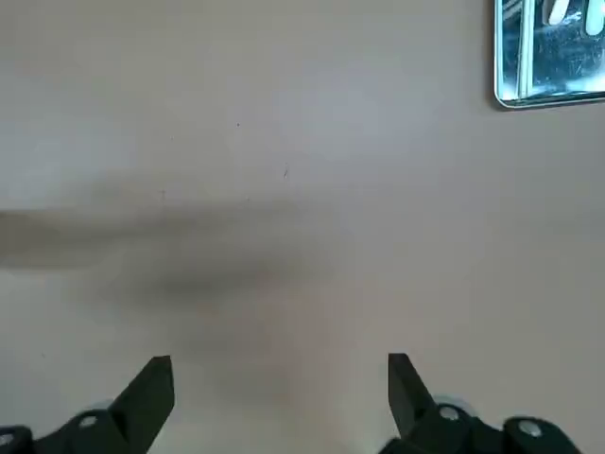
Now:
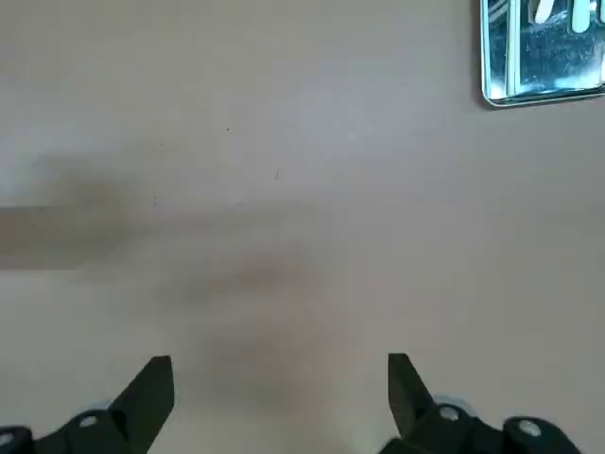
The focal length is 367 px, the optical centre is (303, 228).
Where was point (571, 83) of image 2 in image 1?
[583, 86]
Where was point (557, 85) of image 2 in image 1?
[569, 88]
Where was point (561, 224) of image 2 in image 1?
[568, 227]
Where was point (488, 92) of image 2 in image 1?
[500, 93]
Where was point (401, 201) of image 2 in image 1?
[409, 201]
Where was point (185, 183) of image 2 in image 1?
[192, 177]
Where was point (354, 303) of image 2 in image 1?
[359, 301]
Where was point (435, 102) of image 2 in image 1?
[446, 102]
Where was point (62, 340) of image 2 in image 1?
[65, 333]
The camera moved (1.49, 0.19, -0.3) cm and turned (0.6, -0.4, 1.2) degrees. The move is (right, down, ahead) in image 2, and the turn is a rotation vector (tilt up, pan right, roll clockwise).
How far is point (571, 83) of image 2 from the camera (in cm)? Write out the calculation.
In image 1: (583, 86)
Lens distortion: small
Corrected for the turn = (583, 86) rotated by (-0.6, 0.4, -1.2) degrees = (583, 84)
Disparity in x = 583 - 571 = 12 px
Pixels from centre = 583 - 303 = 280 px
Depth = (focal length * move right - pixels from centre * move ahead) / disparity = (367 * 1.49 - 280 * (-0.3)) / 12 = (546.83 - (-84)) / 12 = 630.83 / 12 = 52.6 cm
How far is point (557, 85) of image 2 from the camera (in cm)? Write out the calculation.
In image 1: (569, 88)
Lens distortion: small
Corrected for the turn = (569, 88) rotated by (-0.6, 0.4, -1.2) degrees = (569, 86)
Disparity in x = 569 - 557 = 12 px
Pixels from centre = 569 - 303 = 266 px
Depth = (focal length * move right - pixels from centre * move ahead) / disparity = (367 * 1.49 - 266 * (-0.3)) / 12 = (546.83 - (-79.8)) / 12 = 626.63 / 12 = 52.2 cm
